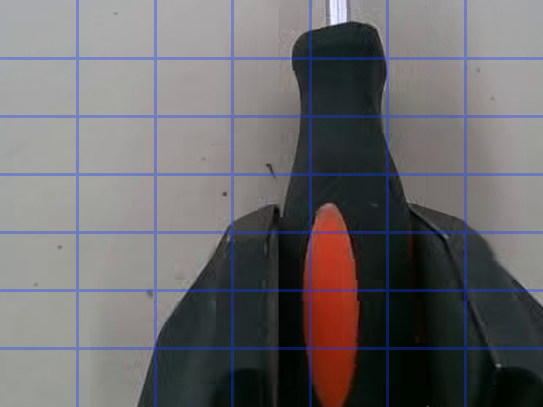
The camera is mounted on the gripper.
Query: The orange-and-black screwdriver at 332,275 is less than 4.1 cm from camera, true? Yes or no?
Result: No
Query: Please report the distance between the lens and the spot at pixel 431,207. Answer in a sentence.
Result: The distance between the lens and the spot at pixel 431,207 is 10.1 cm.
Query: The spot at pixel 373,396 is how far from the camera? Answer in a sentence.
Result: The spot at pixel 373,396 is at a depth of 7.2 cm.
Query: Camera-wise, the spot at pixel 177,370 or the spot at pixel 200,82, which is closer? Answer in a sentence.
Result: Depth-wise, of the spot at pixel 177,370 and the spot at pixel 200,82, the nearer is the spot at pixel 177,370.
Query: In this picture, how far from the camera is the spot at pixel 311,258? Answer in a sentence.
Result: The range from the camera to the spot at pixel 311,258 is 7.9 cm.
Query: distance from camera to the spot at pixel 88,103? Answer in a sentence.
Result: The z-distance from the camera to the spot at pixel 88,103 is 11.5 cm.
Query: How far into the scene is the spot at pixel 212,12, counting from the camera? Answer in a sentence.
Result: Looking through the camera, the spot at pixel 212,12 is about 11.8 cm away.
